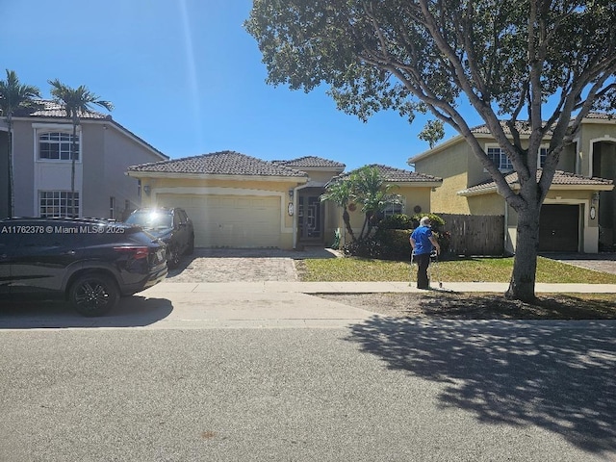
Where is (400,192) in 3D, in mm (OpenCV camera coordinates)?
(4291, -1756, 19922)

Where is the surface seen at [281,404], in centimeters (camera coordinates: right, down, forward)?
(-24, 159, 394)

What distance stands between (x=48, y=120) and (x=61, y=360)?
17.6 m

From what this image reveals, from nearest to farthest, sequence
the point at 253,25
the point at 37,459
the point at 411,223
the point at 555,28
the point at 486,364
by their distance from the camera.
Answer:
the point at 37,459 < the point at 486,364 < the point at 555,28 < the point at 253,25 < the point at 411,223

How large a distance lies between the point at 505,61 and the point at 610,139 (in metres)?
14.3

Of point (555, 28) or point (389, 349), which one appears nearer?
point (389, 349)

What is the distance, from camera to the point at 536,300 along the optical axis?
8.94 metres

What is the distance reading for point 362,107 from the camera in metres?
12.4

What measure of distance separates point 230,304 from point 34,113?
17125mm

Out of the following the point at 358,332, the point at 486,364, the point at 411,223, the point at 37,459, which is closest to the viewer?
the point at 37,459

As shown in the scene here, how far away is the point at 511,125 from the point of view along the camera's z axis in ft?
31.8

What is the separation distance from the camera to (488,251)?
17.9 meters

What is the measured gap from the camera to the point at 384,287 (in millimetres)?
10719

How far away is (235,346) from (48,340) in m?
2.63

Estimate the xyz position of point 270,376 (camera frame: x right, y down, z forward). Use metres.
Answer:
(-0.40, 1.57, 4.63)

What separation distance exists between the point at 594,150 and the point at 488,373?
71.4ft

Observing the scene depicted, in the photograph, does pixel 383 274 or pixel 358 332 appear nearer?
pixel 358 332

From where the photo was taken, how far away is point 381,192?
1686 centimetres

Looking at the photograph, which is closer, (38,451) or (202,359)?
(38,451)

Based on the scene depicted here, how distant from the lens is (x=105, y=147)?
19719 millimetres

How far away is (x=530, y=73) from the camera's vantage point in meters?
8.91

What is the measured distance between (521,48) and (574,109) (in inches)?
77.2

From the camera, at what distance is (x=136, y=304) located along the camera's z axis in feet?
27.9
